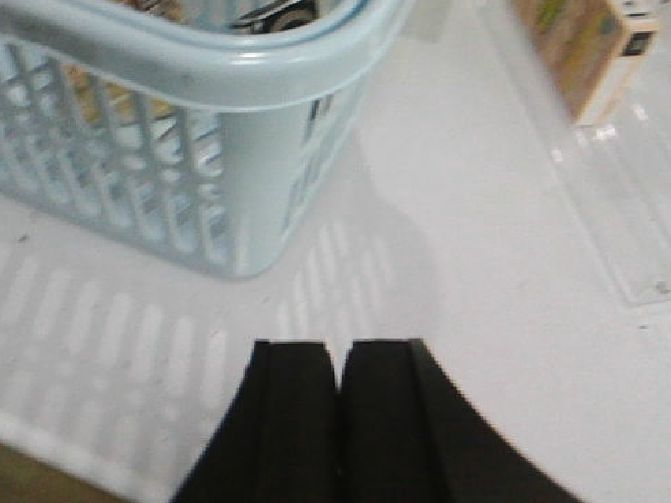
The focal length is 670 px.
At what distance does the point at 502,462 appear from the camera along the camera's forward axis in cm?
8.2

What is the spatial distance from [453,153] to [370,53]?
0.23 meters

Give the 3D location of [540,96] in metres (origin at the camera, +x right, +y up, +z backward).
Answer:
(0.151, 0.114, -0.491)

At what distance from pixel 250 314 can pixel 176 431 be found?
0.07 metres

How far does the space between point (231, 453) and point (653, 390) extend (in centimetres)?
34.2

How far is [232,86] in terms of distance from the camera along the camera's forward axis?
213mm

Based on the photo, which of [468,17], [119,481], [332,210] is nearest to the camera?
[119,481]

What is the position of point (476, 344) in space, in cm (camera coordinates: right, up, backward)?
(7.8, -5.1, -37.6)

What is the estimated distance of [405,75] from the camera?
0.49 m

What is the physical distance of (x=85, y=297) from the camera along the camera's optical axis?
368 mm

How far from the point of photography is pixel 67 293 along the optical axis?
36.8cm

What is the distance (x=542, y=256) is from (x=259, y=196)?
19.5 centimetres

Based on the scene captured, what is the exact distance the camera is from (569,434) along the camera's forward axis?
1.155 ft

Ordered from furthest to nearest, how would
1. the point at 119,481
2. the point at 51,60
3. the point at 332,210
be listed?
the point at 332,210 > the point at 119,481 > the point at 51,60

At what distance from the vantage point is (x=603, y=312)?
0.39 metres

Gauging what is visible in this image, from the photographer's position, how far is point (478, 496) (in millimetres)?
75

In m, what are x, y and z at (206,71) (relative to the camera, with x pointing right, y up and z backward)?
(-0.041, 0.057, -0.209)

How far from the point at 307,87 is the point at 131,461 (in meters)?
0.20

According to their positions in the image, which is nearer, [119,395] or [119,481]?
[119,481]

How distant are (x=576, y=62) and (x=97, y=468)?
1.262 feet

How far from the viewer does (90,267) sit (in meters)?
0.38

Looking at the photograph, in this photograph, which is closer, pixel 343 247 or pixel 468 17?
pixel 343 247

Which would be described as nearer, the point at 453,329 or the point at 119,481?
the point at 119,481
